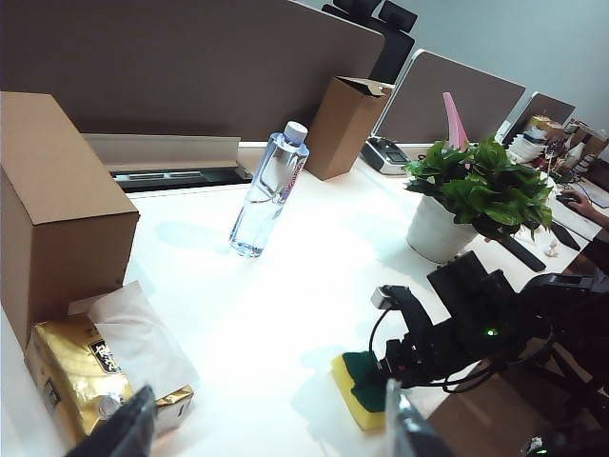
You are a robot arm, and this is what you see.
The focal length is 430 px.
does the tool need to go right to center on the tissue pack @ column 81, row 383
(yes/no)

No.

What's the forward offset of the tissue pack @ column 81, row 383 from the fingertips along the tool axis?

Approx. 7.9 inches.

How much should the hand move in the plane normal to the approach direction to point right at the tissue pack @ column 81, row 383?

7.7 inches to the left, 8.8 inches down.

